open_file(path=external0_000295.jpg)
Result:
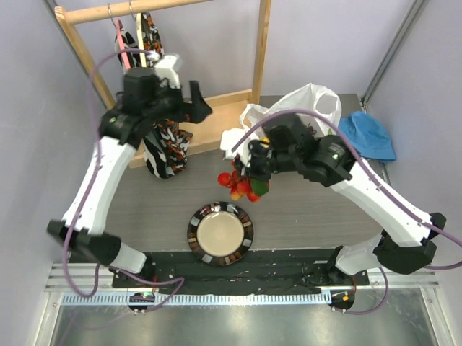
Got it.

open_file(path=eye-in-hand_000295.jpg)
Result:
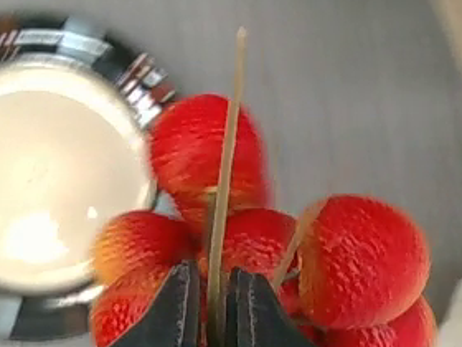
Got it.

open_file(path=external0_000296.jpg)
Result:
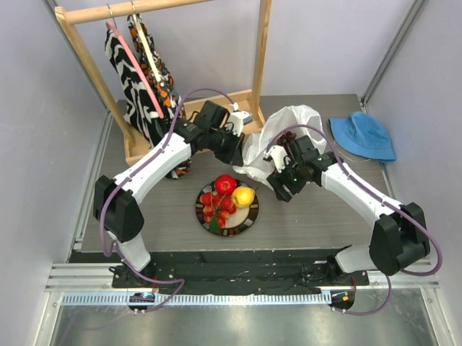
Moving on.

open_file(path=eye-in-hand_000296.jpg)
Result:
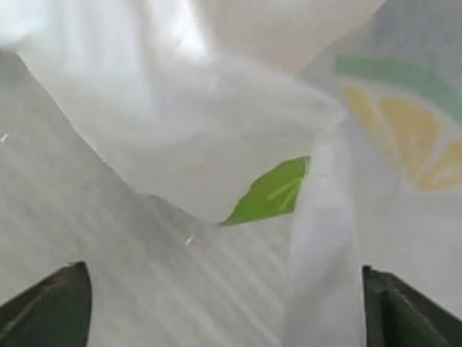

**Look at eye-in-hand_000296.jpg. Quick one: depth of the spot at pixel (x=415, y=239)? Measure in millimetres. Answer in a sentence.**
That's 231 mm.

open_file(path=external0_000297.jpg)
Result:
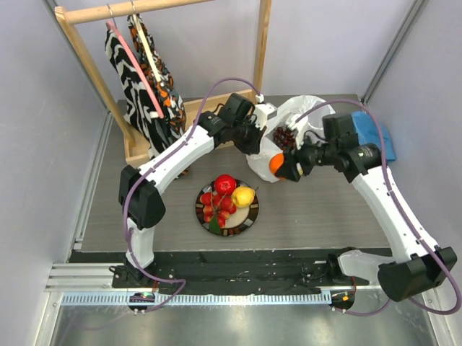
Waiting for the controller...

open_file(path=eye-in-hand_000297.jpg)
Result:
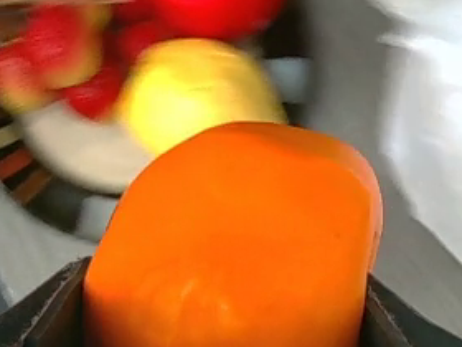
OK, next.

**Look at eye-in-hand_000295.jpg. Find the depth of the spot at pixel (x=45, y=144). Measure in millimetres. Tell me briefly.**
Around 453 mm.

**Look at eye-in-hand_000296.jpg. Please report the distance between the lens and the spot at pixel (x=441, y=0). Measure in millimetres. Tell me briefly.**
207 mm, roughly.

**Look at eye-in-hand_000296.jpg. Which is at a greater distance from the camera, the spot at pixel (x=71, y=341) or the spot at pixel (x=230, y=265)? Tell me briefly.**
The spot at pixel (x=230, y=265), I'd say.

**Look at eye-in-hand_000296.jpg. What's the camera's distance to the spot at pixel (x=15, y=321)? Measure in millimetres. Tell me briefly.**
105 mm or so.

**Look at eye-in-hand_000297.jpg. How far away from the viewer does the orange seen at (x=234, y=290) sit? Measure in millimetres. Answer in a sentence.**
It's roughly 112 mm from the lens.

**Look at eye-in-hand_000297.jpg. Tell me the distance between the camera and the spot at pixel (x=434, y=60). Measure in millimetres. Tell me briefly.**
Estimated at 214 mm.

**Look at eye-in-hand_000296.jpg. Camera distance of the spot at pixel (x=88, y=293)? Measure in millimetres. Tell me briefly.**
About 146 mm from the camera.

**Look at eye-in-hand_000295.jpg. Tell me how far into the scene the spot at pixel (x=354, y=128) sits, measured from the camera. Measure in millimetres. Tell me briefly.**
Roughly 514 mm.

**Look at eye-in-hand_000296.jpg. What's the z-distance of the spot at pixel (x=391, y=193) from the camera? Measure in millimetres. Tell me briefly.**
Approximately 227 mm.

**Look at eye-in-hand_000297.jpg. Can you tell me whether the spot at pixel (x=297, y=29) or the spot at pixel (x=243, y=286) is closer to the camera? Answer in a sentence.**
The nearer one is the spot at pixel (x=243, y=286).

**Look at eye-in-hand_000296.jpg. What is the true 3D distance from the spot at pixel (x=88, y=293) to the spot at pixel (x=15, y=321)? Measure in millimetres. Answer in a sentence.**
That's roughly 41 mm.

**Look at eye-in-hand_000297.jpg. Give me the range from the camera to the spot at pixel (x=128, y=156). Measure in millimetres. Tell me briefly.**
Maybe 405 mm.

